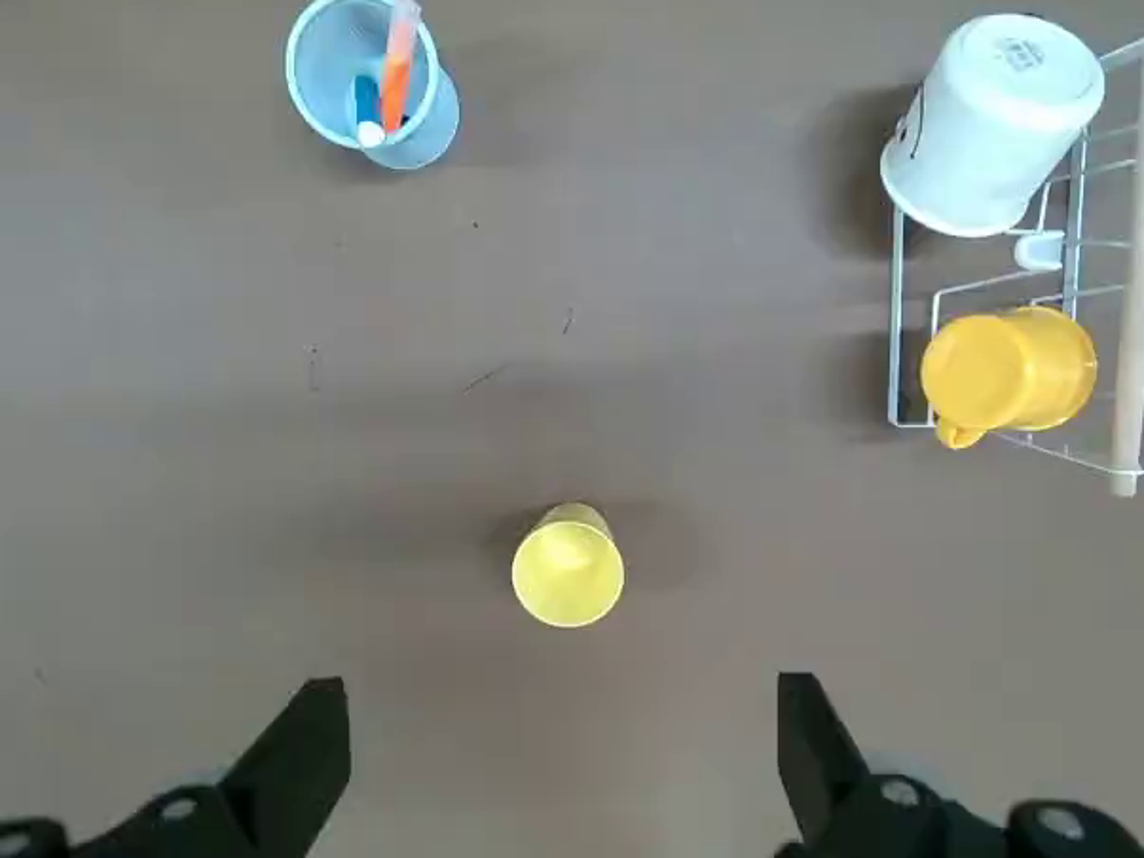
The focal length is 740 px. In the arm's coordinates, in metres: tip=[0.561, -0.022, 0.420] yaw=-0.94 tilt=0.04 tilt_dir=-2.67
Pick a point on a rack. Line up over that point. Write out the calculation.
Rack: pixel (1044, 247)
Spot straight below the gripper: (603, 407)
Offset right in the picture ≈ 0.240 m
Offset up in the picture ≈ 0.105 m
Picture right, in the arm's axes = (cos(yaw), sin(yaw)) = (cos(-0.94), sin(-0.94)) = (0.590, -0.808)
Picture up, in the arm's axes = (-sin(yaw), cos(yaw)) = (0.808, 0.590)
Move = offset right × picture right + offset up × picture up = 0.240 × (0.590, -0.808) + 0.105 × (0.808, 0.590) = (0.226, -0.132) m
Target = tip + move = (0.561, -0.022) + (0.226, -0.132) = (0.787, -0.154) m
Length of the move = √(0.226² + (-0.132)²) = 0.262 m
Lined up already (within 0.02 m)? 0.262 ≥ 0.02, so no
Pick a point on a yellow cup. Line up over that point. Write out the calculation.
Yellow cup: pixel (1017, 369)
Spot straight below the gripper: (603, 407)
Offset right in the picture ≈ 0.227 m
Offset up in the picture ≈ 0.041 m
Picture right, in the arm's axes = (cos(yaw), sin(yaw)) = (cos(-0.94), sin(-0.94)) = (0.590, -0.808)
Picture up, in the arm's axes = (-sin(yaw), cos(yaw)) = (0.808, 0.590)
Move = offset right × picture right + offset up × picture up = 0.227 × (0.590, -0.808) + 0.041 × (0.808, 0.590) = (0.167, -0.159) m
Target = tip + move = (0.561, -0.022) + (0.167, -0.159) = (0.728, -0.181) m
Length of the move = √(0.167² + (-0.159)²) = 0.231 m
Lined up already (within 0.02 m)? 0.231 ≥ 0.02, so no
